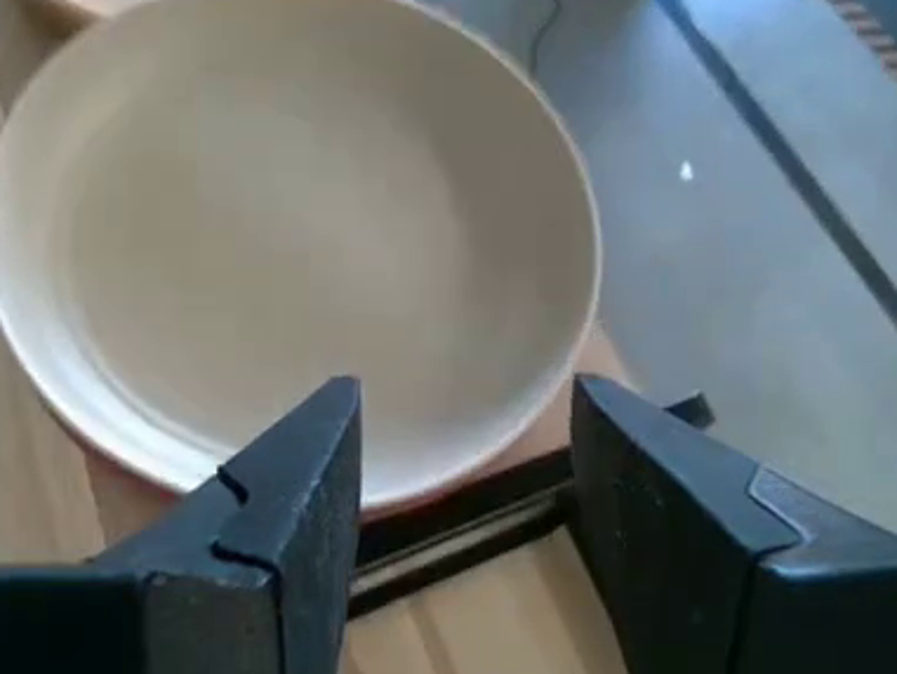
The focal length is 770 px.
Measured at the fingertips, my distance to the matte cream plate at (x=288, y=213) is 179 mm.
